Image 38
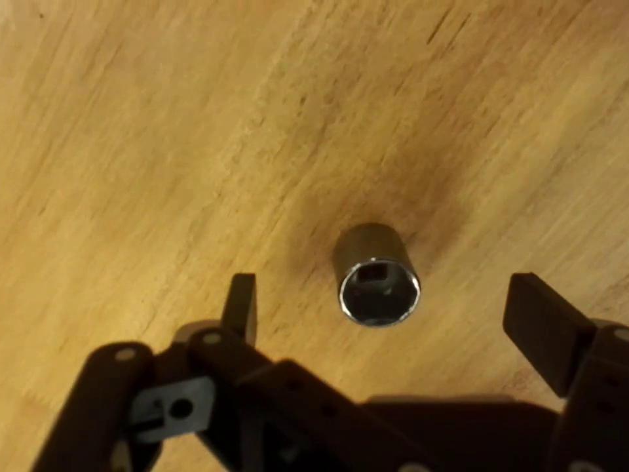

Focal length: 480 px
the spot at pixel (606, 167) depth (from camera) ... 6.6 inches
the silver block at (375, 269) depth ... 6.4 inches
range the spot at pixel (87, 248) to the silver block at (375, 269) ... 4.3 inches
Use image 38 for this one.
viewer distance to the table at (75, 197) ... 6.7 inches
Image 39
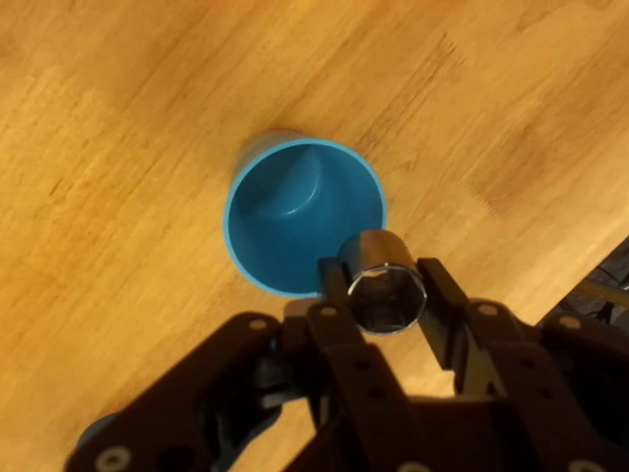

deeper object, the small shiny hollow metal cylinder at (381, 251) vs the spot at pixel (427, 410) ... The small shiny hollow metal cylinder at (381, 251)
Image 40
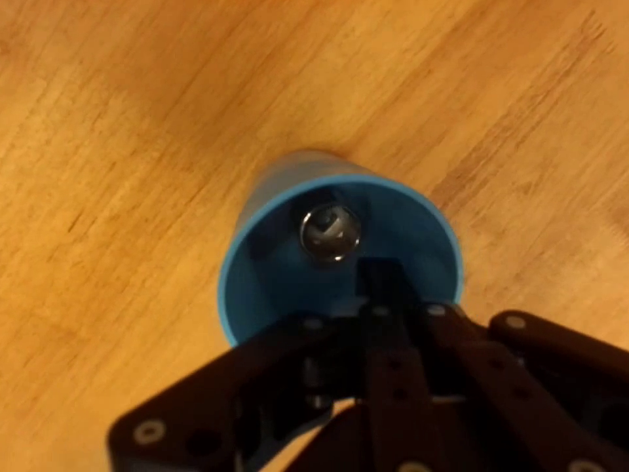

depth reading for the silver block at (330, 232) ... 8.4 inches
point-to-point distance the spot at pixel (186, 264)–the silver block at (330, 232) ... 2.8 inches
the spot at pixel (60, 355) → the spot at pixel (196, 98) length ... 5.7 inches
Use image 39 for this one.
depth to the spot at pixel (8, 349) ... 11.8 inches
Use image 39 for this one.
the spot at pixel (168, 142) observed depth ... 10.7 inches
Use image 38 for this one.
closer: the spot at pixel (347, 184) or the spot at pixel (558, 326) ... The spot at pixel (558, 326)
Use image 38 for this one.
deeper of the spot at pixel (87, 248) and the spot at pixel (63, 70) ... The spot at pixel (87, 248)
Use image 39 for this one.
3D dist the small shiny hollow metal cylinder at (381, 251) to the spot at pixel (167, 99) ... 6.5 inches
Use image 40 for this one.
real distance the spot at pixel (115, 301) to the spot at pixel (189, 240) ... 1.9 inches
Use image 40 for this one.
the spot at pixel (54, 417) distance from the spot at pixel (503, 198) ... 10.1 inches
